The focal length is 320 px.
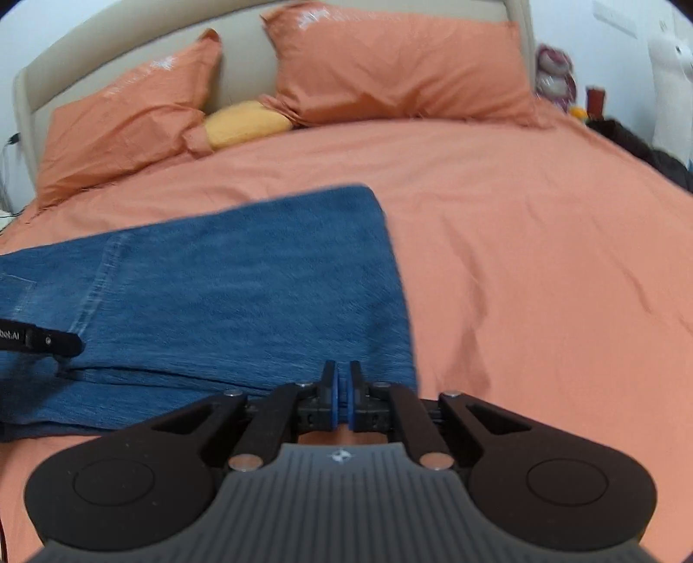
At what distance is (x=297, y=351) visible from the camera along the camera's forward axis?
19.9 cm

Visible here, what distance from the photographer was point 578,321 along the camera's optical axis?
20.4 centimetres

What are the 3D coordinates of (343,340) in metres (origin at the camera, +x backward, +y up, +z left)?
(-0.202, -0.029, 0.003)

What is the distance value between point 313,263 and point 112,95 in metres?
0.85

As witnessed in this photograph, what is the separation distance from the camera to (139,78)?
0.56m

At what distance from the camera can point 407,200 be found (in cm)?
35.0

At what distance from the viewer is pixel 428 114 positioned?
0.67 metres

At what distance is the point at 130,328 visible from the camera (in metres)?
0.22

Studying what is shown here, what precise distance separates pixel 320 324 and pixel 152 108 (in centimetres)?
73.6

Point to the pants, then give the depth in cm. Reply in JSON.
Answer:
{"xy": [225, 295], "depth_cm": 23.3}

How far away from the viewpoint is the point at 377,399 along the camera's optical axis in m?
0.10

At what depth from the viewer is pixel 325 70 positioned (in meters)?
0.60

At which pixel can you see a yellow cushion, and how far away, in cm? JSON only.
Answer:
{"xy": [244, 123], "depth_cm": 63.0}

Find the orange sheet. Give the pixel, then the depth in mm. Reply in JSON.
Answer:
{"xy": [541, 269], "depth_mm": 254}

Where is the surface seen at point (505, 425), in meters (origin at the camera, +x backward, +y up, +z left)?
(-0.072, -0.034, -0.041)

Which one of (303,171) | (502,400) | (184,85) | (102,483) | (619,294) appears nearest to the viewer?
(102,483)

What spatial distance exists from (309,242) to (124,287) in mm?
180

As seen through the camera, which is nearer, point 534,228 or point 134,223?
point 534,228

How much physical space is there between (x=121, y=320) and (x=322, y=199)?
216 mm

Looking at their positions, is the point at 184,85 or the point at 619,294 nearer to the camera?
the point at 619,294
